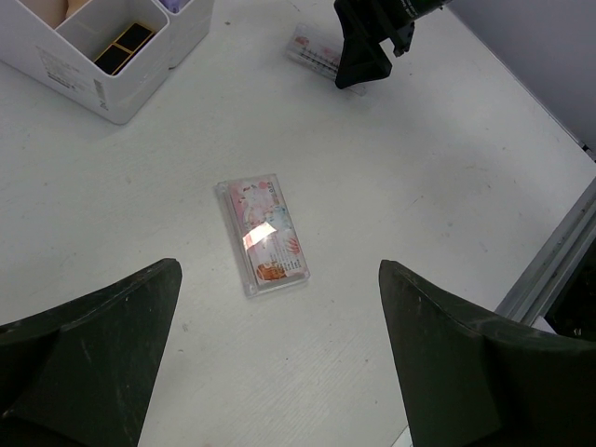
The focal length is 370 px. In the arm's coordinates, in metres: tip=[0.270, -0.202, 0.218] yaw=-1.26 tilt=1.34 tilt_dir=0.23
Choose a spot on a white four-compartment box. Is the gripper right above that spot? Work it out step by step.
White four-compartment box: pixel (57, 56)
Where the gripper would land: (217, 337)
Error right in the image ≈ -0.162 m
Error up in the image ≈ 0.212 m
Image right, in the arm's axes = (cos(yaw), sin(yaw)) = (cos(-1.26), sin(-1.26)) = (0.306, -0.952)
Image up, in the arm's axes = (-sin(yaw), cos(yaw)) = (0.952, 0.306)
Move = error right × image right + error up × image up = -0.162 × (0.306, -0.952) + 0.212 × (0.952, 0.306) = (0.152, 0.219) m
Target = tip + move = (0.270, -0.202) + (0.152, 0.219) = (0.422, 0.017) m
Distance to move = √(0.152² + 0.219²) = 0.267 m
Lined up (within 0.02 m)? 0.267 ≥ 0.02, so no
